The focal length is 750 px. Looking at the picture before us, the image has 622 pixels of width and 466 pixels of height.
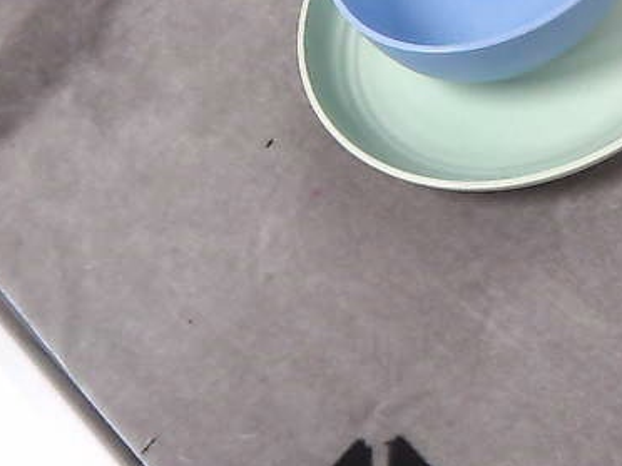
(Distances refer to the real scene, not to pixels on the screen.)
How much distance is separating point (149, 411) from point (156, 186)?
0.395 ft

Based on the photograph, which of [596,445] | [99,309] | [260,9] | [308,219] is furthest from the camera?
[260,9]

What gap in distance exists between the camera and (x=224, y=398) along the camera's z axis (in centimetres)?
33.6

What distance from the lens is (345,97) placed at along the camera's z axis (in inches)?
14.42

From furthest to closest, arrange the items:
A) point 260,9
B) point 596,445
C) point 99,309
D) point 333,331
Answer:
point 260,9 → point 99,309 → point 333,331 → point 596,445

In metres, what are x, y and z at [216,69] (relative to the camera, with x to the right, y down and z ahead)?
(-0.050, -0.088, 0.422)

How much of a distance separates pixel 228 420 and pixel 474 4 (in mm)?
222

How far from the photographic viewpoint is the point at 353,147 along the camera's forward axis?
1.086 ft

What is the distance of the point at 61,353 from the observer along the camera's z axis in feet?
1.263

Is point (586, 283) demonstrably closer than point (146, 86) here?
Yes

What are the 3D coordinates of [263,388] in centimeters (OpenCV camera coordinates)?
(-2.1, 6.8, 33.0)

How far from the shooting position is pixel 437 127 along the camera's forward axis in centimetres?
34.4

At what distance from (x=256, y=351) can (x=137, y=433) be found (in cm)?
6.7

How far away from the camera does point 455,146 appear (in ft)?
1.098

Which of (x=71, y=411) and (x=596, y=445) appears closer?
(x=596, y=445)

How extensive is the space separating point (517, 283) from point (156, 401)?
0.173 metres

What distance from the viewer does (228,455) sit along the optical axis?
324 millimetres

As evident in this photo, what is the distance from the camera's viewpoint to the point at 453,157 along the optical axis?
1.085 feet

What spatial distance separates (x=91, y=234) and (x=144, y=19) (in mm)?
138

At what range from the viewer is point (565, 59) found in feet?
1.080

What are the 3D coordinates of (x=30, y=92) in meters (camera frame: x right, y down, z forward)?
(-0.167, -0.083, 0.478)

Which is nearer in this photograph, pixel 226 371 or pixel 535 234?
pixel 535 234

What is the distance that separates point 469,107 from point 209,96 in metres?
0.147
